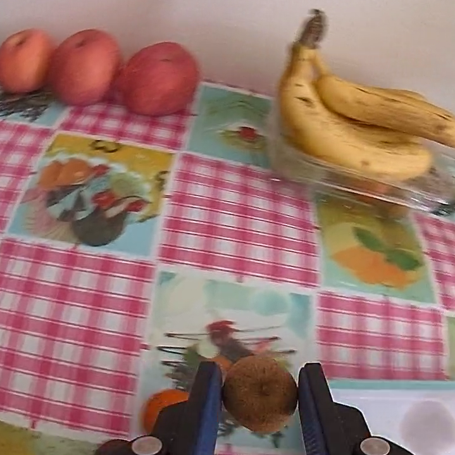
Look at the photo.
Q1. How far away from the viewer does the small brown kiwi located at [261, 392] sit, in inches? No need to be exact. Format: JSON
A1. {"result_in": 5}

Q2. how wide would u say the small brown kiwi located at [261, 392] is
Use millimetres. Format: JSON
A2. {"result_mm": 26}

